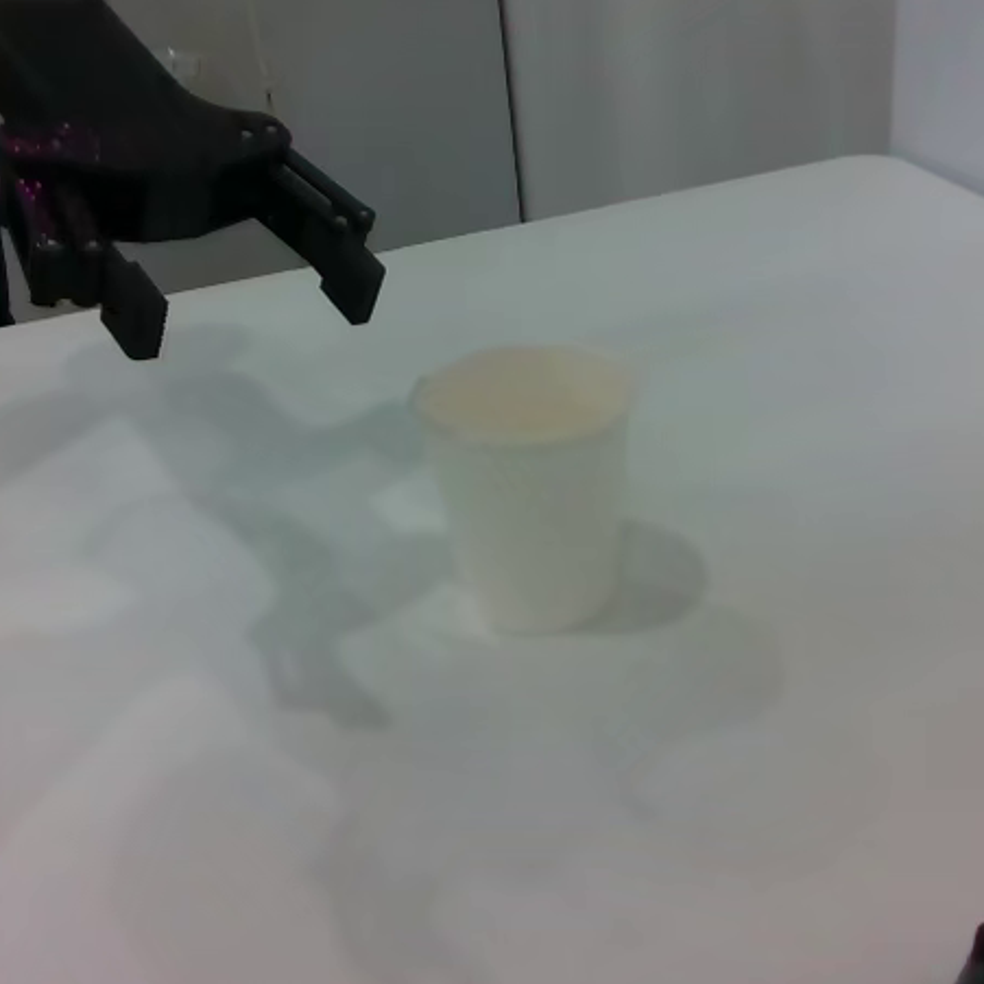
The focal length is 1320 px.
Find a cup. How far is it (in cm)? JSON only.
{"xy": [524, 487], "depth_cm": 41.2}
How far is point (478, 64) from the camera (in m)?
2.030
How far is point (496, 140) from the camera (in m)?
2.097
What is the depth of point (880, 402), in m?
0.571
